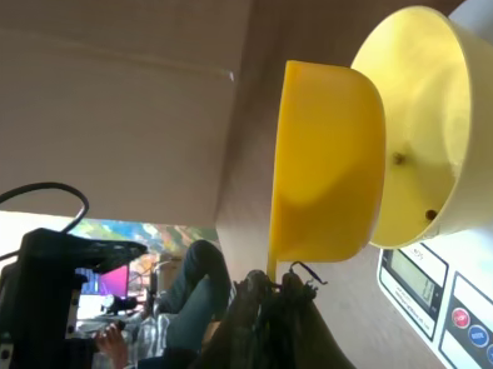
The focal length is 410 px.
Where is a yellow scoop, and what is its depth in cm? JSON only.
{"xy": [329, 138], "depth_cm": 10.8}
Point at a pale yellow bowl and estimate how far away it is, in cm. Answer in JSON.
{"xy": [449, 83], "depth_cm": 22.7}
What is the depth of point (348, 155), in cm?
10.7
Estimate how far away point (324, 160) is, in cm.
10.6
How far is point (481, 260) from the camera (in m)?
0.210
